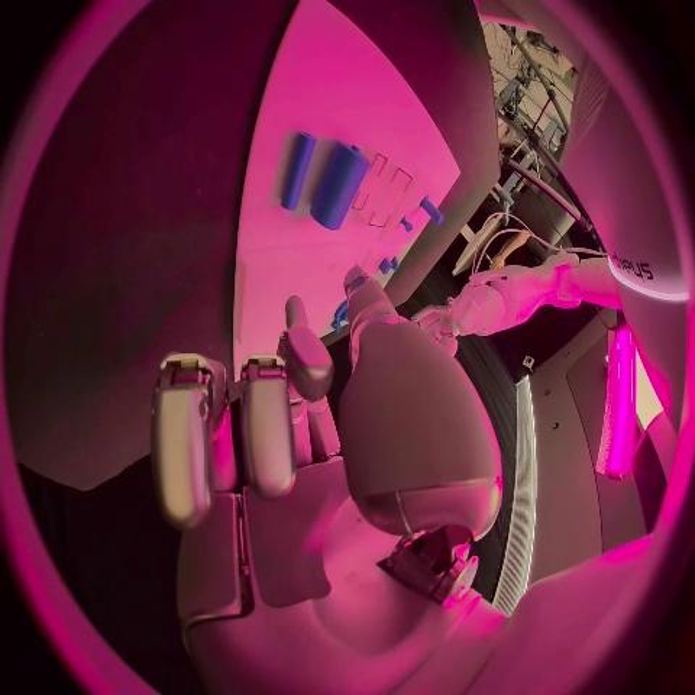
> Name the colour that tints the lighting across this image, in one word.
Pink
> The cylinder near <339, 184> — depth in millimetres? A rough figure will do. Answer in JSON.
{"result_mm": 138}
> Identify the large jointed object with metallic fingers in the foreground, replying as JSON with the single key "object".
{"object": "robot hand"}
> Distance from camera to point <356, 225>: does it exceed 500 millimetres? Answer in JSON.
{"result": false}
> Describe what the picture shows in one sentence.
A fisheye view shows a robotic hand in front of a pale surface holding several blue parts, including two cylinders, with another robotic arm and cluttered equipment to the right, all under pink light.
